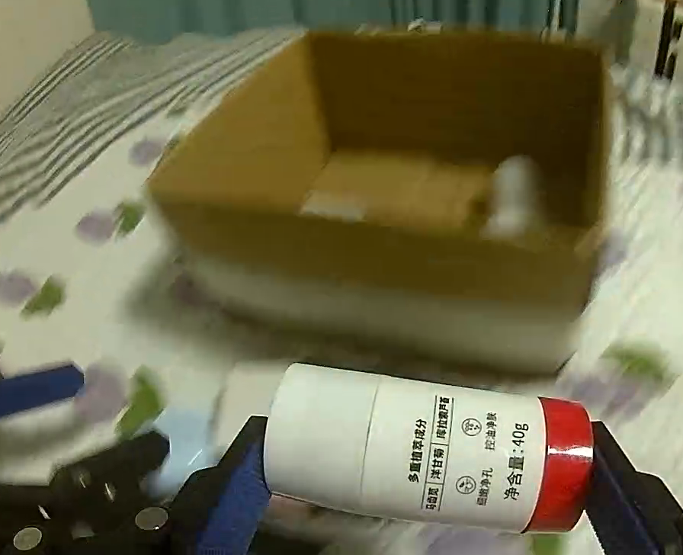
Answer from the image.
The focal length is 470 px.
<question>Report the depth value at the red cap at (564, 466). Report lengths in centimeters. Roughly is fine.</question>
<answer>9 cm, roughly.</answer>
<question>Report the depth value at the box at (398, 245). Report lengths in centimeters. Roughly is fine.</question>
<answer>18 cm, roughly.</answer>
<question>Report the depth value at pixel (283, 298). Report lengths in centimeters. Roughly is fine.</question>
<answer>24 cm, roughly.</answer>
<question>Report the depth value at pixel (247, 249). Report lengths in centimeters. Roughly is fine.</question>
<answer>22 cm, roughly.</answer>
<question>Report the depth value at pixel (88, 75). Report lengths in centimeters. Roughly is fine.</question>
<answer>75 cm, roughly.</answer>
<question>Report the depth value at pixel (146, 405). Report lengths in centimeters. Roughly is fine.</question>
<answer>27 cm, roughly.</answer>
